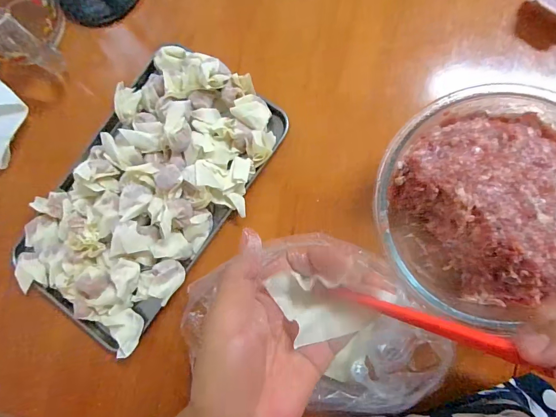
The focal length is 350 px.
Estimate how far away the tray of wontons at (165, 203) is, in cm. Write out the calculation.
Edges: (246, 75), (66, 314)
Actual span ~ 26.6 cm
Span in the image = sqrt((246 - 66)**2 + (314 - 75)**2) = 299 px
Depth = focal length * actual span / span in the image = 350 * 26.6 / 299 = 31.1 cm
